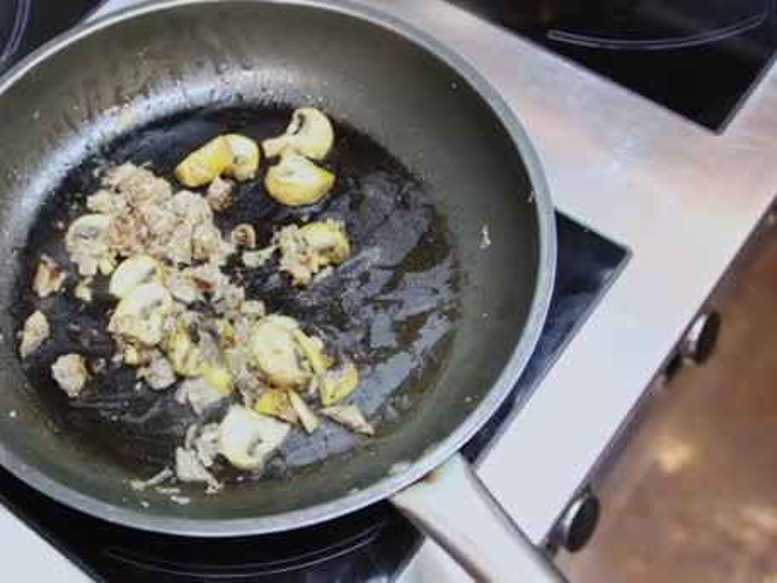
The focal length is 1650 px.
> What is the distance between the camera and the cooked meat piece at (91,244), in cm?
82.3 cm
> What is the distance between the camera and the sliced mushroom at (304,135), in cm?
84.7 cm
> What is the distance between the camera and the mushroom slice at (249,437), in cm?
75.7 cm
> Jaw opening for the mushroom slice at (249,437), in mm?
34 mm
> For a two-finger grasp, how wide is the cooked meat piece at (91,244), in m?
0.020 m
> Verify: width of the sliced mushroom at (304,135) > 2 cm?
Yep
